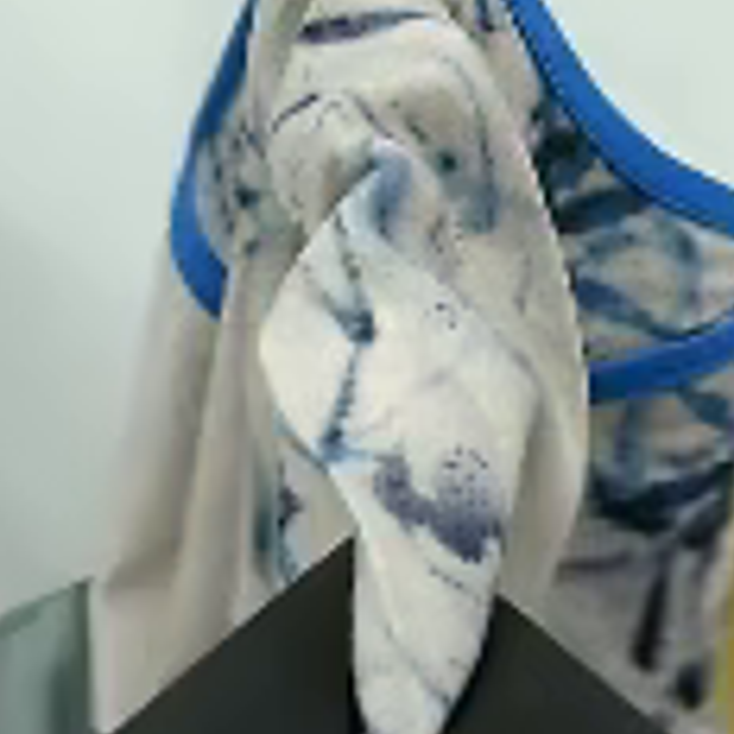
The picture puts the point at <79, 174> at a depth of 915 mm.
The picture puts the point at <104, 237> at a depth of 936 mm.
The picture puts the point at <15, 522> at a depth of 1020 mm.
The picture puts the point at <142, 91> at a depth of 895 mm.
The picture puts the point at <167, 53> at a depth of 885 mm.
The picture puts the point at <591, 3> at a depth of 925 mm.
